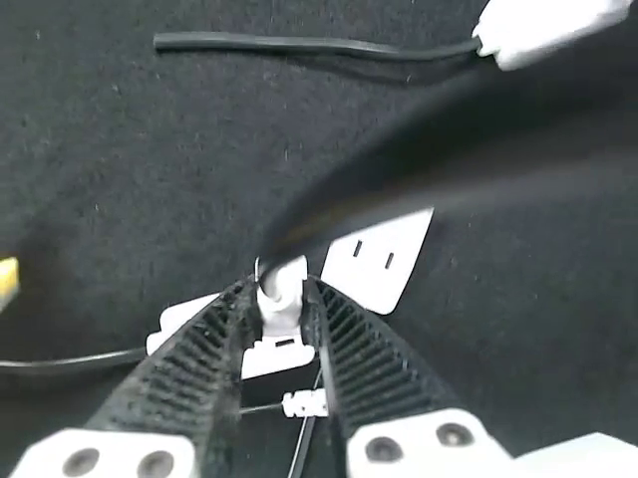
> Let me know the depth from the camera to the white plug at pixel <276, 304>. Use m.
0.123 m.
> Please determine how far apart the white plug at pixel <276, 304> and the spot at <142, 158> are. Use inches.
3.6 in.
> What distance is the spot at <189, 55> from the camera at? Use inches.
7.2 in.
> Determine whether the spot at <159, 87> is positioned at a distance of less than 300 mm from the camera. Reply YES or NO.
YES.
